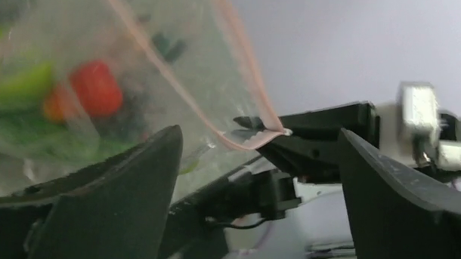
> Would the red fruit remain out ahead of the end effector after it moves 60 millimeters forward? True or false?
true
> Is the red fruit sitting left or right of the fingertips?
left
